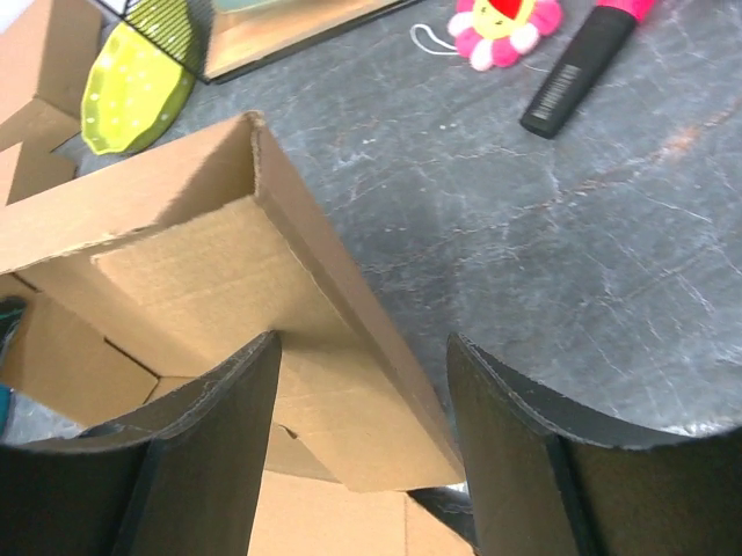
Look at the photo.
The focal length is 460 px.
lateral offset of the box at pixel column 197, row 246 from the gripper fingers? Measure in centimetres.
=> Left: 4.4 centimetres
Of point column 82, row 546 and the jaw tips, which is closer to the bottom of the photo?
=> Point column 82, row 546
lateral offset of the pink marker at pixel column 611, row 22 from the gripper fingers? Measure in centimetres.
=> Right: 13.3 centimetres
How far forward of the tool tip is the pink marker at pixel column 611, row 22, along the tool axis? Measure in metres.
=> Approximately 0.179 metres
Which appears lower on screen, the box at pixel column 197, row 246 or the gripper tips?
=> The gripper tips
